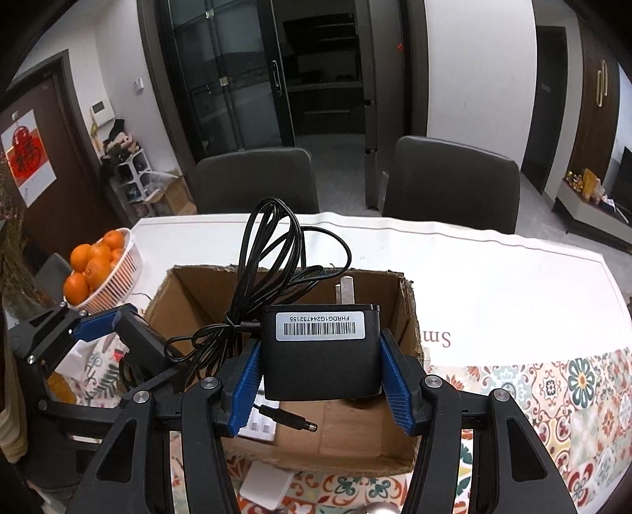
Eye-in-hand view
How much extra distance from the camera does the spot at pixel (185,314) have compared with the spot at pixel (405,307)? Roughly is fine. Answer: 7 centimetres behind.
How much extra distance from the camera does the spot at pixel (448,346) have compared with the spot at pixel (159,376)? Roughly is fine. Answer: 18 centimetres behind.
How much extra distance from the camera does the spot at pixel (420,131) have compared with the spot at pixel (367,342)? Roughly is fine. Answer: 87 centimetres behind.
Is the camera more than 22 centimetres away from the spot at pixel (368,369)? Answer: no
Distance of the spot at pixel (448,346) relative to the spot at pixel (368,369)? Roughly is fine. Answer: approx 24 centimetres
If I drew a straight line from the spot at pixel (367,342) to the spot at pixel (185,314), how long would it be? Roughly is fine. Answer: My estimate is 22 centimetres.
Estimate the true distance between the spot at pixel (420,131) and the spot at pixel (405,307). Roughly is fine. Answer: It comes to 115 centimetres.
